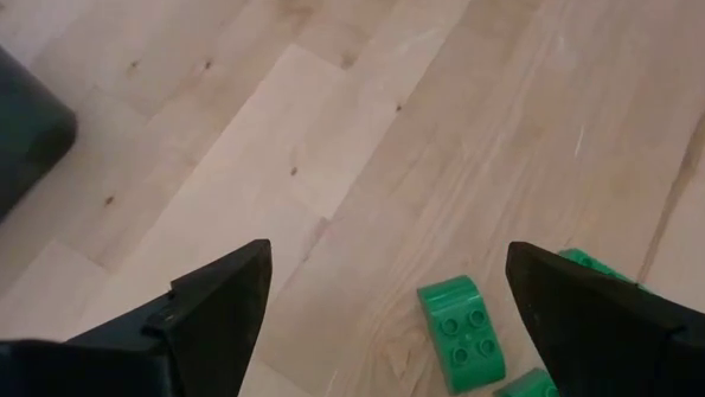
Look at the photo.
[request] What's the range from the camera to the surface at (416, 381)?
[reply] 22.3 cm
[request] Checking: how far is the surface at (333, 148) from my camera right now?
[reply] 26.0 cm
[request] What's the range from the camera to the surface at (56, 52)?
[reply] 27.1 cm
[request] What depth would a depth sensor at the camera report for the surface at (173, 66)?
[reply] 27.2 cm
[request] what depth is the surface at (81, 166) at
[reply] 25.0 cm
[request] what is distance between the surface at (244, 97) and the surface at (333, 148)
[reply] 7.3 cm
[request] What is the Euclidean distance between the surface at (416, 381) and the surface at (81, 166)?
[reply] 25.2 cm
